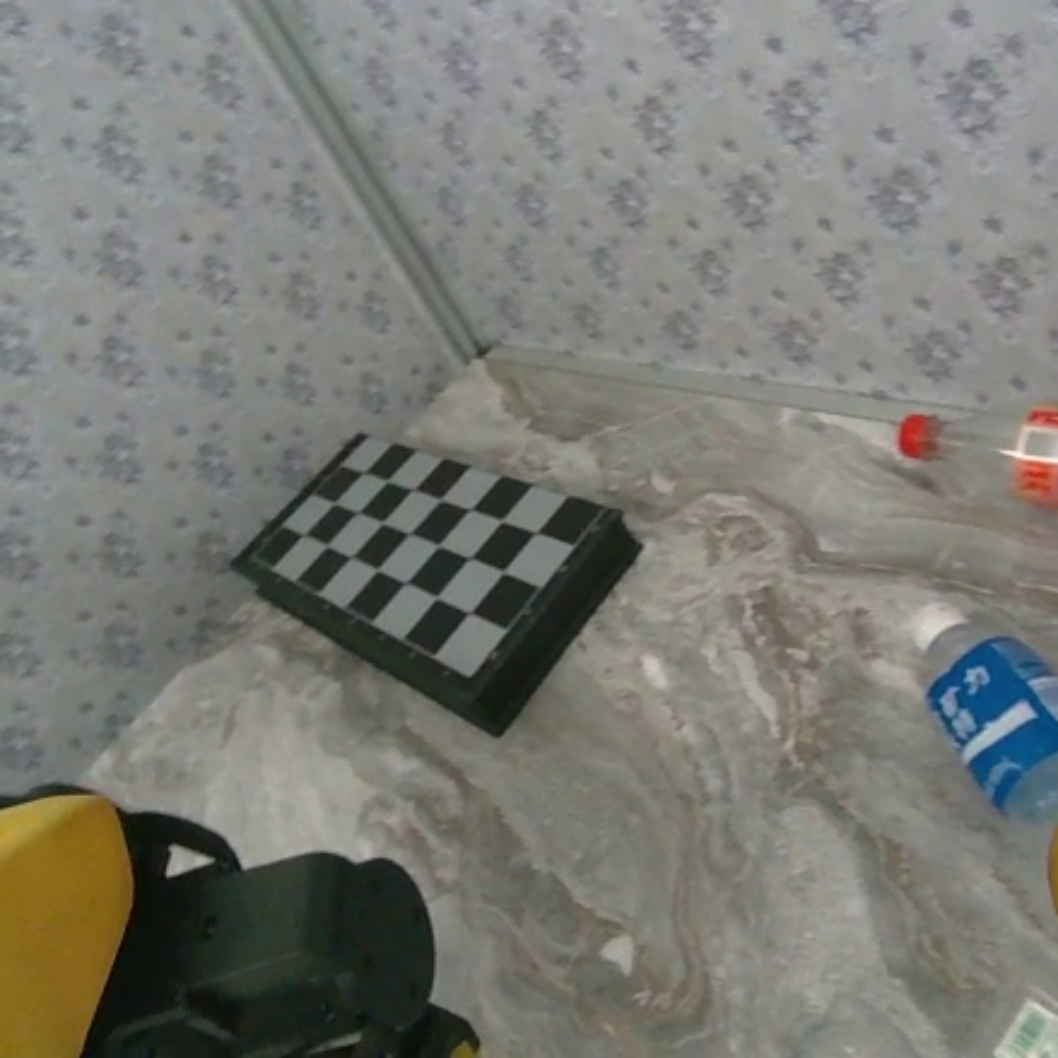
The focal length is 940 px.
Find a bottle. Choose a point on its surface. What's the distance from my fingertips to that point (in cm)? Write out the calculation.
Where the fingertips would meet: at (592, 837), depth ≈ 9.3 cm
Bottle: at (1025, 733), depth ≈ 43.4 cm
Forward = object depth − fingertip depth = 43.4 − 9.3 = 34.1 cm
Right of the fingertips ≈ 20.5 cm
Down from the fingertips ≈ 8.2 cm
Straight-line distance = √(forward² + right² + down²) = √(34.1² + 20.5² + 8.2²) = 40.6 cm
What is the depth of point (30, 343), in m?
0.759
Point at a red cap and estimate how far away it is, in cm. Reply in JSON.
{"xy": [919, 430], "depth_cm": 62.0}
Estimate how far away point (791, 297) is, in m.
0.724
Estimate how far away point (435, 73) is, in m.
0.780
